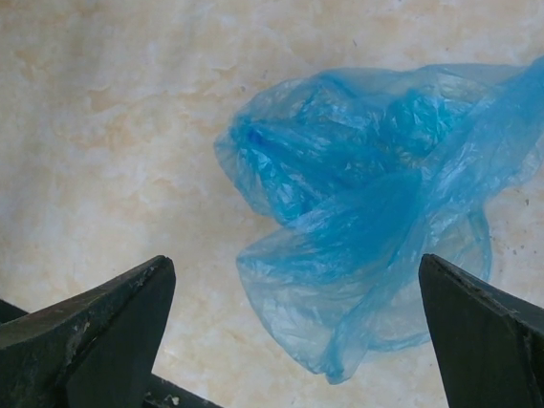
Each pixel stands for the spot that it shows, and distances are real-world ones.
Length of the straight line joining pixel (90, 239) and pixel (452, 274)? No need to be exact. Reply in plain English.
Best guess: 0.41 m.
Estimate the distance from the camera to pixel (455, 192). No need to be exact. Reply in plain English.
Depth: 0.28 m.
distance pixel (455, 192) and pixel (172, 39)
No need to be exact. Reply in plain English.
Somewhere around 0.33 m.
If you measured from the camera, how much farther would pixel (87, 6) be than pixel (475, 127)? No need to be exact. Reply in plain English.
Around 0.21 m deeper.
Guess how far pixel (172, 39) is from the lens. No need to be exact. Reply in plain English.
Somewhere near 0.45 m.
